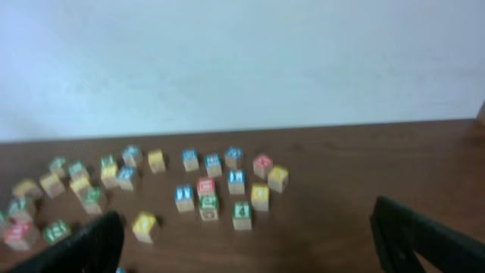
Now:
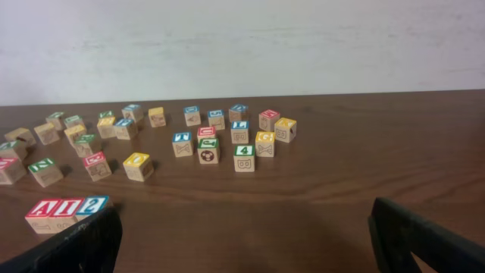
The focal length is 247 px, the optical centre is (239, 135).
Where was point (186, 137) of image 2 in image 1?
[187, 194]
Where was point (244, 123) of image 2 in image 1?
[240, 175]
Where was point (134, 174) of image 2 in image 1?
[143, 238]
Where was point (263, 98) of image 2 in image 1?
[256, 131]
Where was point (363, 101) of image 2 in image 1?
[350, 135]
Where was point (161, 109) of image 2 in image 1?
[160, 155]
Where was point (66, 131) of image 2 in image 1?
[72, 186]
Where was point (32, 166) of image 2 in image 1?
[47, 234]
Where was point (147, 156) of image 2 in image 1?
[153, 219]
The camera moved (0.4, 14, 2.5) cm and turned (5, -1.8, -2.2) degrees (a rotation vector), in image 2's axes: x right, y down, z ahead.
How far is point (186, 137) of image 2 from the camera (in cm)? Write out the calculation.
In image 1: (187, 194)
Lens distortion: small
With the camera's turn undone = (187, 194) rotated by (-5, 1.8, 2.2) degrees = (191, 215)
Shift in y = 215 − 137 = 78 px
Pixels from centre = 215 − 135 = 80 px
Depth = (focal length × move down − pixels from centre × move ahead) / shift = (247 × 14 − 80 × 2.5) / 78 = (3458 − 200) / 78 = 3258 / 78 = 41.8 cm
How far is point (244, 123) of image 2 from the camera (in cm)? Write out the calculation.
In image 1: (240, 175)
Lens distortion: small
With the camera's turn undone = (240, 175) rotated by (-5, 1.8, 2.2) degrees = (246, 198)
Shift in y = 198 − 123 = 75 px
Pixels from centre = 198 − 135 = 63 px
Depth = (focal length × move down − pixels from centre × move ahead) / shift = (247 × 14 − 63 × 2.5) / 75 = (3458 − 157.5) / 75 = 3300.5 / 75 = 44.0 cm
